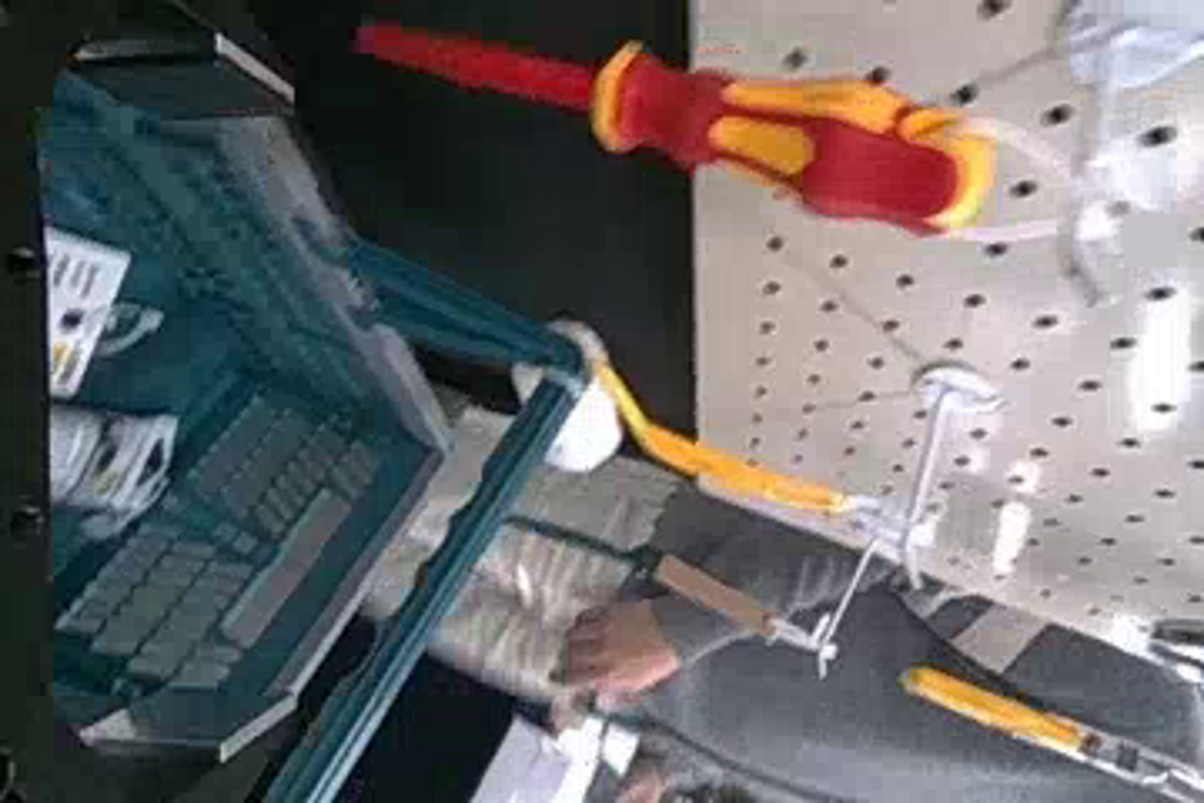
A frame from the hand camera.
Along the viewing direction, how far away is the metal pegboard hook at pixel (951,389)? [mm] 344 millimetres.
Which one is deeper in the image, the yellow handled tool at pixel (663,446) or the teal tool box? The teal tool box.
